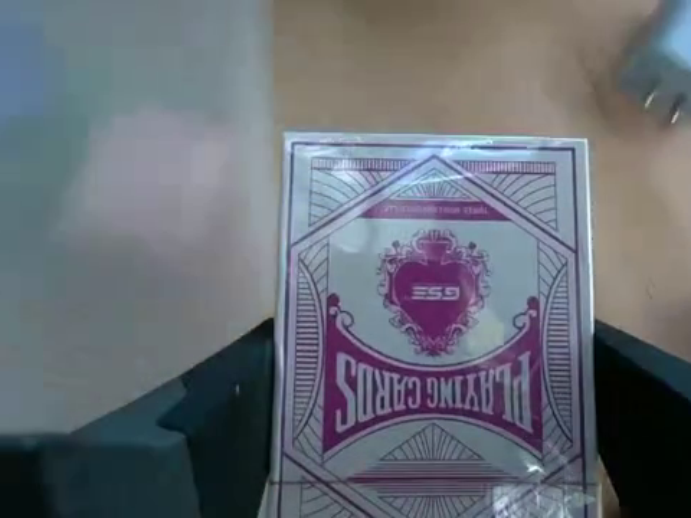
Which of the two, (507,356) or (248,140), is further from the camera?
(248,140)

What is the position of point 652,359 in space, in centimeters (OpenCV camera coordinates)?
(5.4, 1.8, 7.6)

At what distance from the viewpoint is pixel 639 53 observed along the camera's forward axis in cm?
18.6

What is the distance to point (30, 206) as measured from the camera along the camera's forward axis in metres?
0.17

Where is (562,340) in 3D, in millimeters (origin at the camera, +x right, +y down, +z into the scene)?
(41, 15, 85)

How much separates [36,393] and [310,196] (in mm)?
128

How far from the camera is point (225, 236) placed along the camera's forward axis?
0.17 metres

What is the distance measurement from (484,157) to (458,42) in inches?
4.78

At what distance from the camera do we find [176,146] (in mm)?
175

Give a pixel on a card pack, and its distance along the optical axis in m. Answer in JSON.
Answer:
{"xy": [432, 324], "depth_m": 0.088}

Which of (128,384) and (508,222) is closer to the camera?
(508,222)

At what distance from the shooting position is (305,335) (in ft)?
0.29

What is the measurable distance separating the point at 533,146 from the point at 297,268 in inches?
2.05

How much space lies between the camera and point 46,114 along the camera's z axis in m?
0.17

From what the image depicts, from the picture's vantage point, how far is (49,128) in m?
0.17

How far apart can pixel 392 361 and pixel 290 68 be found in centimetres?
13.6

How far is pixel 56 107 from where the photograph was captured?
0.570ft

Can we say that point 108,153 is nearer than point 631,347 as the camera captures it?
No
